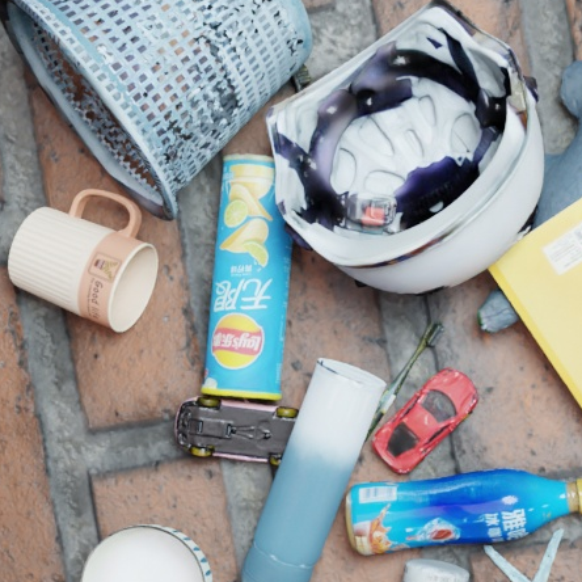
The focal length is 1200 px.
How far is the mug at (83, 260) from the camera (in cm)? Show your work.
Opposite edges: (18, 227), (155, 285)
Physical size parallel to the image plane ≈ 13.3 cm
Size in pixels = √((155 − 18)² + (285 − 227)²) = 149 px
Distance from the camera = focal length × physical size / size in pixels = 1200 × 13.3 / 149 = 107.1 cm
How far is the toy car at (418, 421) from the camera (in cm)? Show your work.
Opposite edges: (382, 460), (469, 378)
Physical size parallel to the image plane ≈ 10.7 cm
Size in pixels = √((469 − 382)² + (460 − 378)²) = 120 px
Distance from the camera = focal length × physical size / size in pixels = 1200 × 10.7 / 120 = 107.0 cm
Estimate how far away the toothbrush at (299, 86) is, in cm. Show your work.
Opposite edges: (306, 65), (357, 288)
Physical size parallel to the image plane ≈ 20.6 cm
Size in pixels = √((357 − 306)² + (288 − 65)²) = 229 px
Distance from the camera = focal length × physical size / size in pixels = 1200 × 20.6 / 229 = 107.9 cm
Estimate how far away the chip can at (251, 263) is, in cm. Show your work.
Opposite edges: (258, 154), (241, 399)
Physical size parallel to the image plane ≈ 21.9 cm
Size in pixels = √((258 − 241)² + (399 − 154)²) = 246 px
Distance from the camera = focal length × physical size / size in pixels = 1200 × 21.9 / 246 = 106.8 cm
